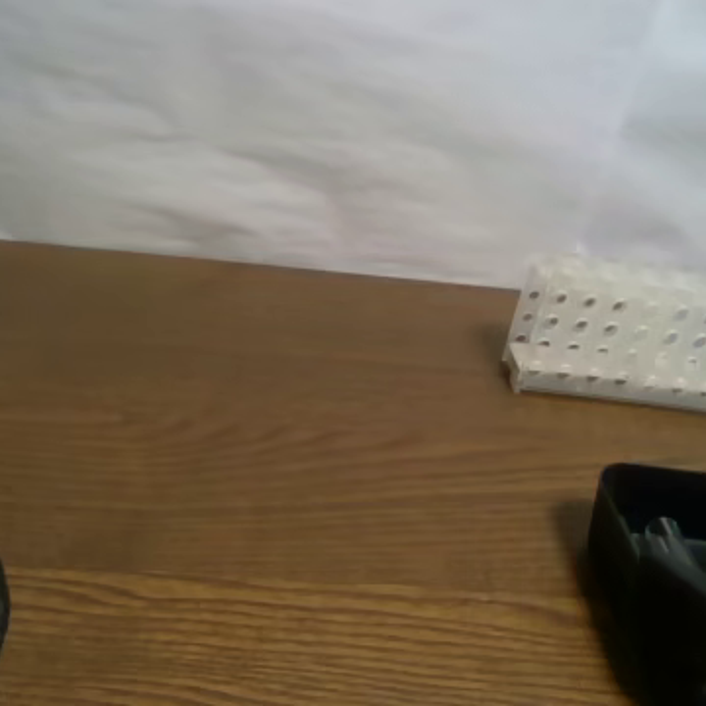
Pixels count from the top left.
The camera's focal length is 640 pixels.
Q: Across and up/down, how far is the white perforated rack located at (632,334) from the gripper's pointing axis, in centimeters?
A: right: 22.5 cm; down: 11.9 cm
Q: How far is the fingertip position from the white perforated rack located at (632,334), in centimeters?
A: 44.1 cm
